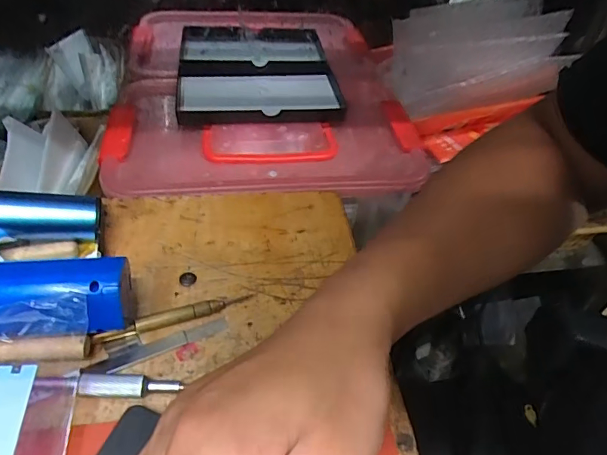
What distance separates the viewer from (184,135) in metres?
0.45

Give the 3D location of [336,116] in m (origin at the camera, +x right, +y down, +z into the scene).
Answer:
(0.034, -0.115, 0.466)

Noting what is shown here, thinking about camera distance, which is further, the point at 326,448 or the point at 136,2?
the point at 136,2

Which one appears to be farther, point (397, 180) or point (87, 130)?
point (87, 130)

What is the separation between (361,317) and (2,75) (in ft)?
1.89

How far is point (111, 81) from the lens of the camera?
568 millimetres

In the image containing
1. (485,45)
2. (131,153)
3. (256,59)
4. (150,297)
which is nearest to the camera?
(150,297)

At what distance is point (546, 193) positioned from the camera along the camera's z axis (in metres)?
0.28

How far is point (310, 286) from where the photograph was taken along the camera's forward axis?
0.30 meters

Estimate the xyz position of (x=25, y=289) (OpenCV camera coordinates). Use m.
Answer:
(-0.133, 0.030, 0.217)

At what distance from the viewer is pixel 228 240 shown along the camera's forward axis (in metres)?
0.32

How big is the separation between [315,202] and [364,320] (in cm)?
17.0

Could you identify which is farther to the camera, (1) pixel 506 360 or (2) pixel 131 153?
(1) pixel 506 360

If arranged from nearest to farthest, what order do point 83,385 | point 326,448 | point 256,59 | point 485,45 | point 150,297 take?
point 326,448 → point 83,385 → point 150,297 → point 485,45 → point 256,59

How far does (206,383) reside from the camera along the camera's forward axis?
177mm

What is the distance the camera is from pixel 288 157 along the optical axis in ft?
1.42

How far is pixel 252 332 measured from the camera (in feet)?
0.89

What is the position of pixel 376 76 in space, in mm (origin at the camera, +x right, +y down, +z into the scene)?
(90, -187, 557)

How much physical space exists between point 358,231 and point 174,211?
0.22 meters

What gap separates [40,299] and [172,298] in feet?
0.26

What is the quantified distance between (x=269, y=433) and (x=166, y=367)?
0.12 metres

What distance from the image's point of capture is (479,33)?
1.566 ft

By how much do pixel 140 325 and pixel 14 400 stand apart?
0.08m
